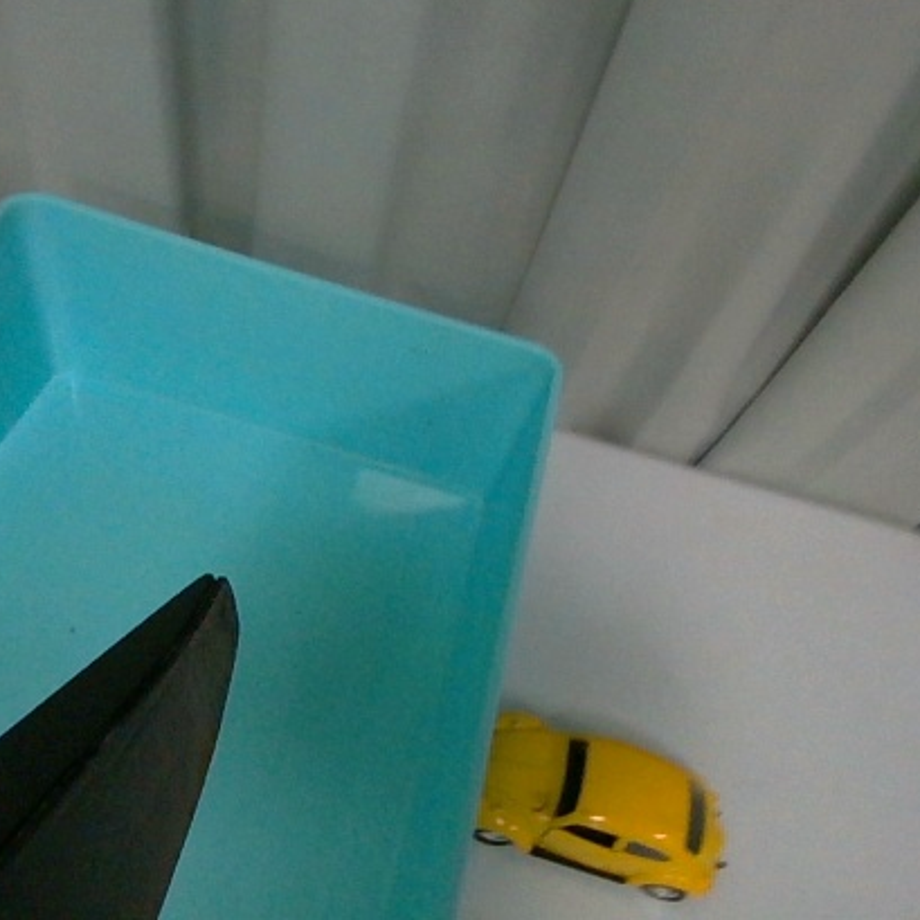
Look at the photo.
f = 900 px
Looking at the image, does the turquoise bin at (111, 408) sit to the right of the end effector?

nope

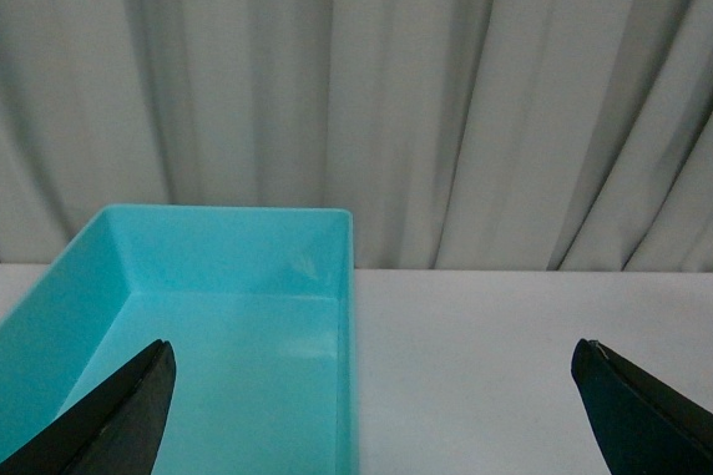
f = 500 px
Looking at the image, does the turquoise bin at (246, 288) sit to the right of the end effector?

nope

